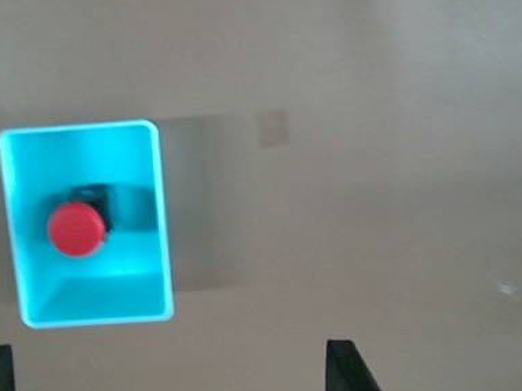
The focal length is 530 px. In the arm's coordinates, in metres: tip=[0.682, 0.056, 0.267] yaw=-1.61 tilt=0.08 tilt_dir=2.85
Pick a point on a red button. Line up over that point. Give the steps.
Red button: pixel (75, 227)
Going straight down, the gripper lands at: (200, 177)
Error right in the image ≈ -0.083 m
Error up in the image ≈ -0.018 m
Image right, in the arm's axes = (cos(yaw), sin(yaw)) = (cos(-1.61), sin(-1.61)) = (-0.039, -0.999)
Image up, in the arm's axes = (-sin(yaw), cos(yaw)) = (0.999, -0.039)
Move = error right × image right + error up × image up = -0.083 × (-0.039, -0.999) + (-0.018) × (0.999, -0.039) = (-0.015, 0.084) m
Goal = tip + move = (0.682, 0.056) + (-0.015, 0.084) = (0.667, 0.140) m
Length of the move = √((-0.015)² + 0.084²) = 0.085 m
Lined up to begin with (within 0.02 m)? 0.085 ≥ 0.02, so no
